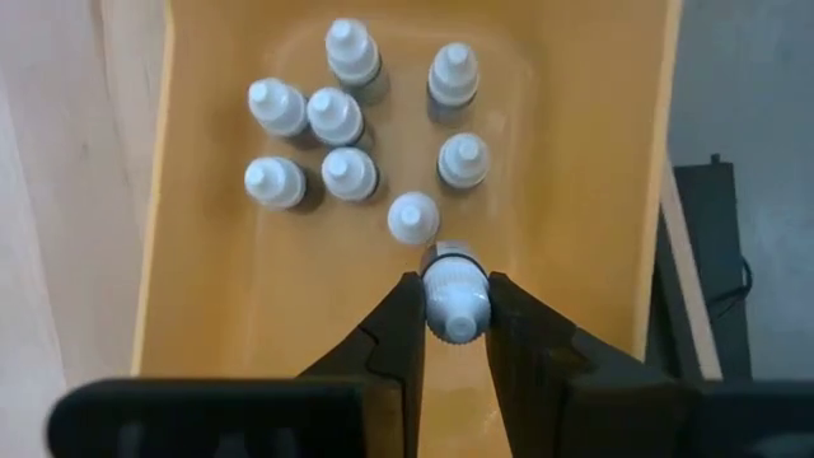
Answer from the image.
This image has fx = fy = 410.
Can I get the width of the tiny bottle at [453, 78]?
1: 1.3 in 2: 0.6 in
2

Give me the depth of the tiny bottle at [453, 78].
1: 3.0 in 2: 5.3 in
2

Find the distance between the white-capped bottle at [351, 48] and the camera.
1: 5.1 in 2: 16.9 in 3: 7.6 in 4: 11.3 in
1

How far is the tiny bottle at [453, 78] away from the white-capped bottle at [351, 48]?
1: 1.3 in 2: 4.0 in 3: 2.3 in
1

